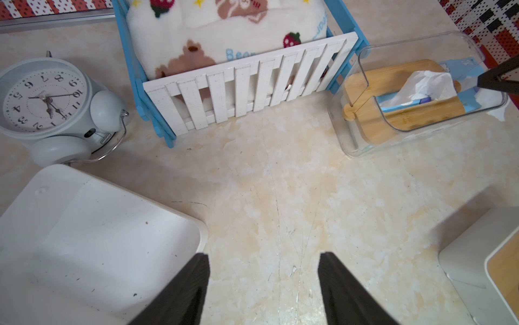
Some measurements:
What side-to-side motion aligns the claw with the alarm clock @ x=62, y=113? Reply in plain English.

The lateral move that lines the hand up with the alarm clock @ x=62, y=113 is 0.240 meters to the left.

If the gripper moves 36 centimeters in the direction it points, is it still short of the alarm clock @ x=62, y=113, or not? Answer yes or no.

no

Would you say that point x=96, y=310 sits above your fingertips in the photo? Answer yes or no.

No.

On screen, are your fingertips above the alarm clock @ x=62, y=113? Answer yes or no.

No.

